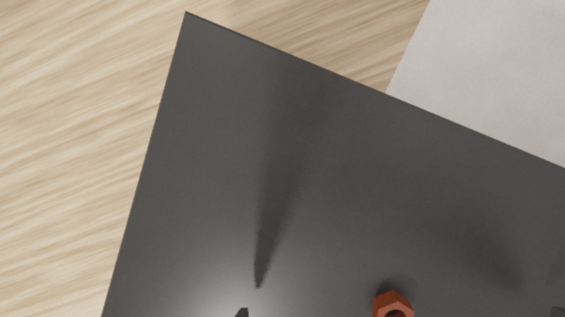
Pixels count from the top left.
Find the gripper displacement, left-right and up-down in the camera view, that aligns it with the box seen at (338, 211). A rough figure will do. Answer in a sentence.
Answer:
I'd say 2 centimeters to the left and 4 centimeters up.
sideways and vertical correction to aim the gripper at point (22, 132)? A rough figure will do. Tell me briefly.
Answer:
19 centimeters to the left and 5 centimeters up.
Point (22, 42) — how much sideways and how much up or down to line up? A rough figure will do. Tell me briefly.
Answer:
18 centimeters to the left and 10 centimeters up.
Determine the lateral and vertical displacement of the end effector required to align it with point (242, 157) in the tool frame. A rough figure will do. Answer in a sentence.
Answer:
Move the gripper 5 centimeters to the left and 5 centimeters up.
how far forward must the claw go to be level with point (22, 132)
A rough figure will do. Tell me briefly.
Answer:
Estimated 8 centimeters.
